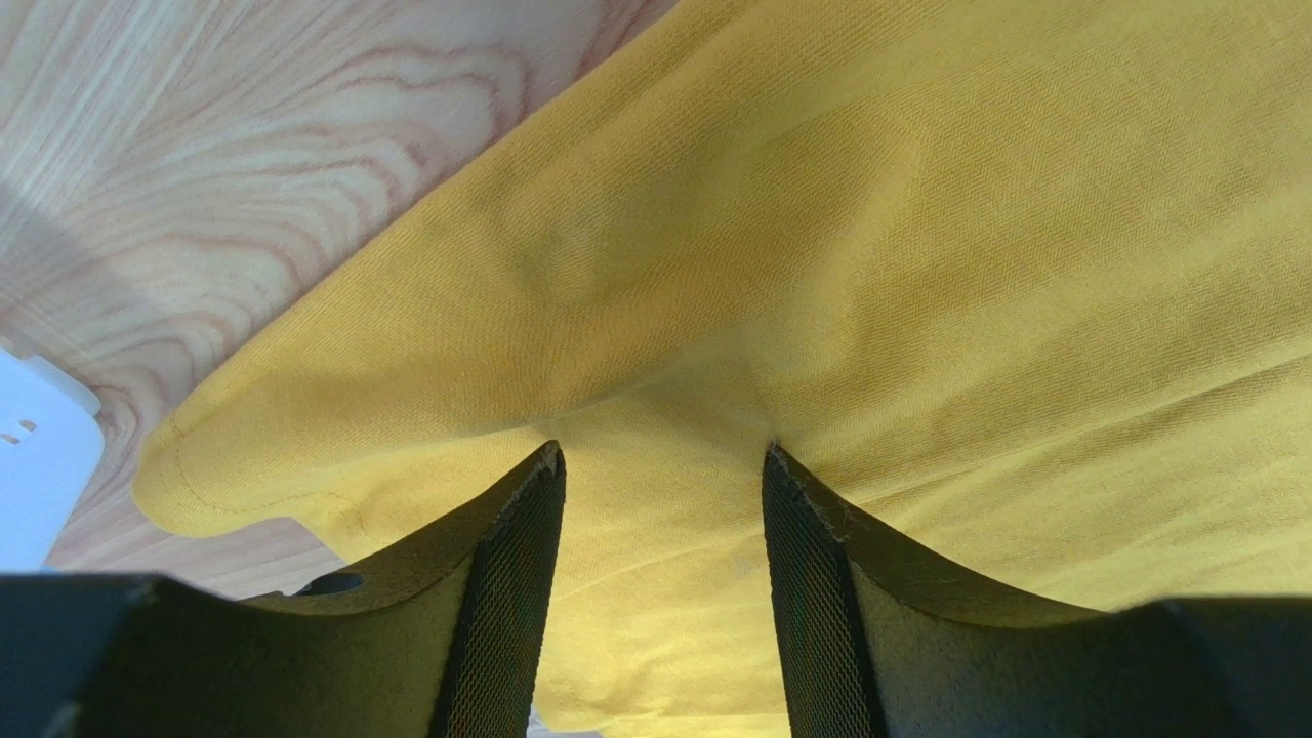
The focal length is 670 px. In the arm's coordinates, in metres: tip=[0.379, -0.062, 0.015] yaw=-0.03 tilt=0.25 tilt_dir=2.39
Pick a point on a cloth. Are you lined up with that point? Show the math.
Cloth: at (895, 234)
Going straight down, the gripper lands at: (662, 456)
Offset right in the image ≈ 0.037 m
Offset up in the image ≈ 0.060 m
Image right, in the arm's axes = (cos(yaw), sin(yaw)) = (cos(-0.03), sin(-0.03)) = (1.000, -0.030)
Image up, in the arm's axes = (-sin(yaw), cos(yaw)) = (0.030, 1.000)
Move = offset right × image right + offset up × image up = 0.037 × (1.000, -0.030) + 0.060 × (0.030, 1.000) = (0.039, 0.059) m
Target = tip + move = (0.379, -0.062) + (0.039, 0.059) = (0.418, -0.003) m
Distance to move = √(0.039² + 0.059²) = 0.071 m
Lined up (within 0.02 m)? 0.071 ≥ 0.02, so no
